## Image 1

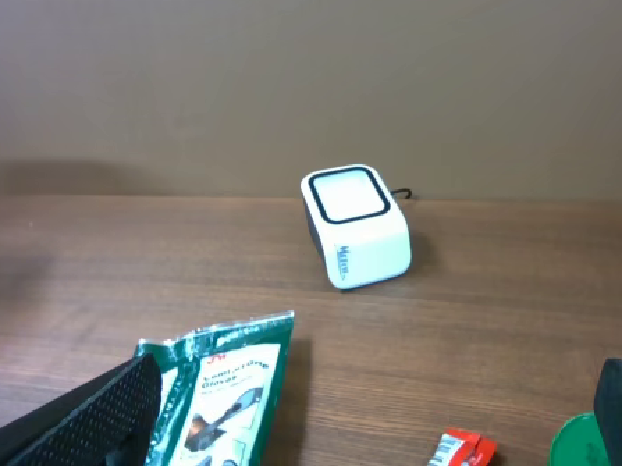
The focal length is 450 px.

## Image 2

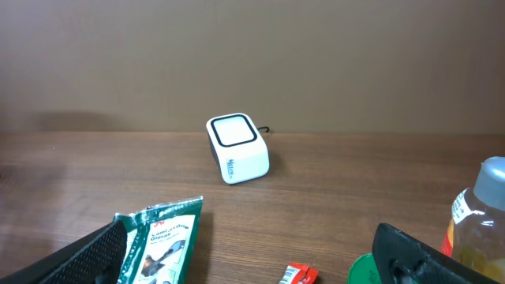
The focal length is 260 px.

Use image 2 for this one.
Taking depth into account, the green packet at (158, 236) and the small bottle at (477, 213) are 0.319 metres apart.
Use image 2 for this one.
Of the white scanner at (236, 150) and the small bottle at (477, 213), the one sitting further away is the white scanner.
